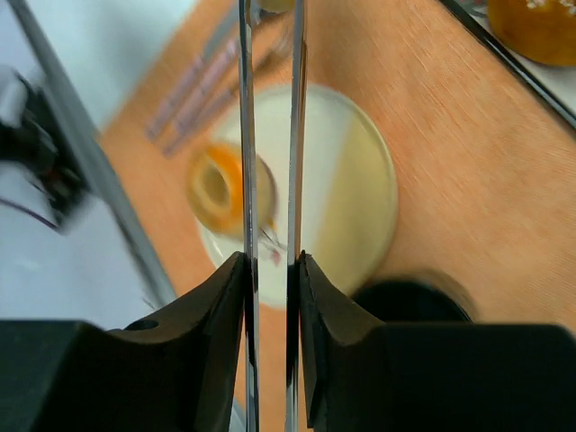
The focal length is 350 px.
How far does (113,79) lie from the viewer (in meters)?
0.45

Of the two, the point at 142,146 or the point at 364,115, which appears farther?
the point at 142,146

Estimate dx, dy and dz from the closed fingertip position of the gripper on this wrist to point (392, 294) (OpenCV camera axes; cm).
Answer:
(7.2, 2.9, 7.1)

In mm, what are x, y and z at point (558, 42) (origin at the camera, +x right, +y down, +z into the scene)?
(168, -111, 217)

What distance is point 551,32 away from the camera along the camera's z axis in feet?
0.70

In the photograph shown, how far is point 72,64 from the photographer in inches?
19.06

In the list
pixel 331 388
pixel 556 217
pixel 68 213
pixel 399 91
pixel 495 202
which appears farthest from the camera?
pixel 68 213

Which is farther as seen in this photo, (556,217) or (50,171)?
(50,171)

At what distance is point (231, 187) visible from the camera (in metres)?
0.31

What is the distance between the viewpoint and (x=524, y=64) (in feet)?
0.81

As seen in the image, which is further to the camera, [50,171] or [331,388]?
[50,171]

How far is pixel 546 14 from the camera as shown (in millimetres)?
198

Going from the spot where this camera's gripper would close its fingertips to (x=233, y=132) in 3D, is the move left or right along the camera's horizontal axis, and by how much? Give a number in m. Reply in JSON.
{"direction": "left", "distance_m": 0.049}

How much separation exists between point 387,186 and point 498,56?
0.392 feet

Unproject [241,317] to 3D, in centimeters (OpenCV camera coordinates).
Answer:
(-1.7, 3.4, 12.6)

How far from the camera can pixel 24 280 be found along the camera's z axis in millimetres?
545

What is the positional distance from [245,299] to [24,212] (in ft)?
1.87

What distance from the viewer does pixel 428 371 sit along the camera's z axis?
0.102 ft

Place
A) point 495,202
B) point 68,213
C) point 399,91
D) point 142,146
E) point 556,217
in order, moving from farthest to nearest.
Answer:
point 68,213 > point 142,146 > point 399,91 > point 495,202 > point 556,217

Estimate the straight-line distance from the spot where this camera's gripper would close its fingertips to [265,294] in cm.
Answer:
20.2

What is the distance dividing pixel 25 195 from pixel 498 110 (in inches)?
24.76

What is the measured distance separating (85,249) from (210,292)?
0.46 meters

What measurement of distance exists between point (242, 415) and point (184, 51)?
15.55 inches

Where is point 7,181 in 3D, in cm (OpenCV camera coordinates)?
(-45.1, -6.4, 56.0)

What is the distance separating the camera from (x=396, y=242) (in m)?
0.29

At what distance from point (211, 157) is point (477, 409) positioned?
0.32 meters

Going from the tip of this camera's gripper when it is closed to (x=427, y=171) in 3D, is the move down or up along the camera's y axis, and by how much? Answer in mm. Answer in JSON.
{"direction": "up", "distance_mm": 56}
